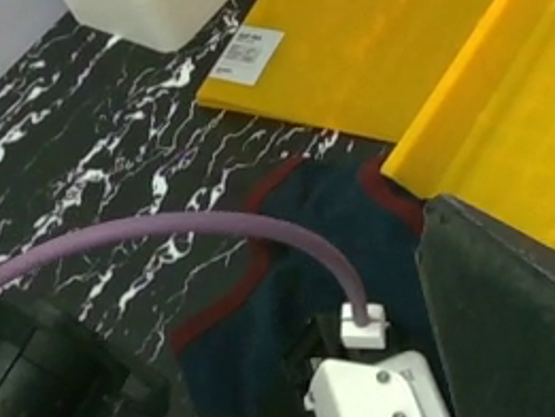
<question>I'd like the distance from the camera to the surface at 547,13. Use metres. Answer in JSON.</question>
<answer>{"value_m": 0.721}</answer>
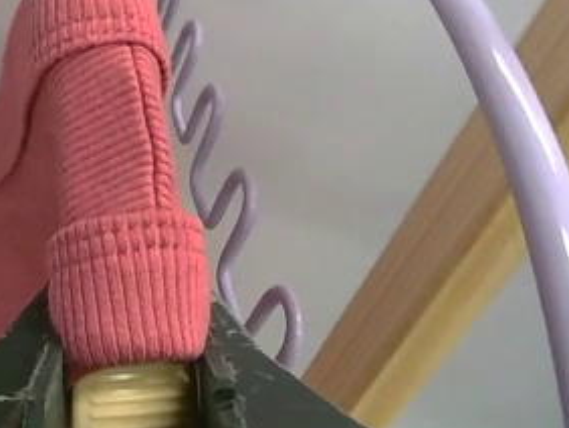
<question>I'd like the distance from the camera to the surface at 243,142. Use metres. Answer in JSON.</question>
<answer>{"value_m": 0.465}</answer>
